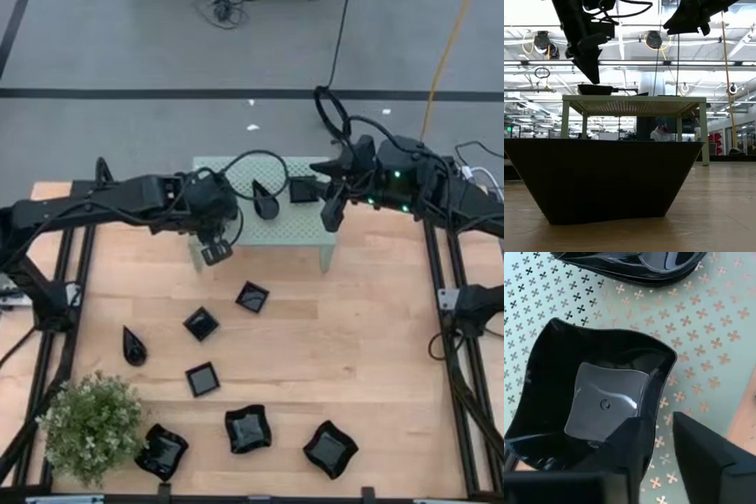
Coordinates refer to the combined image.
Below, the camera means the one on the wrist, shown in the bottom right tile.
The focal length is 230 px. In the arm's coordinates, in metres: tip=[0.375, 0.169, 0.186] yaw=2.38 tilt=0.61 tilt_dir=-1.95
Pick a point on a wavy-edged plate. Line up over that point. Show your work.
Wavy-edged plate: at (591, 403)
Going straight down, the gripper lands at: (664, 422)
Gap right in the picture ≈ -0.051 m
Gap up in the picture ≈ 0.014 m
Picture right, in the arm's axes = (cos(yaw), sin(yaw)) = (cos(2.38), sin(2.38)) = (-0.724, 0.690)
Picture up, in the arm's axes = (-sin(yaw), cos(yaw)) = (-0.690, -0.724)
Move = gap right × picture right + gap up × picture up = -0.051 × (-0.724, 0.690) + 0.014 × (-0.690, -0.724) = (0.027, -0.045) m
New position = tip + move = (0.375, 0.169) + (0.027, -0.045) = (0.402, 0.124) m
Length of the move = √(0.027² + (-0.045)²) = 0.052 m
Lined up before moving (within 0.02 m)? 0.052 ≥ 0.02, so no
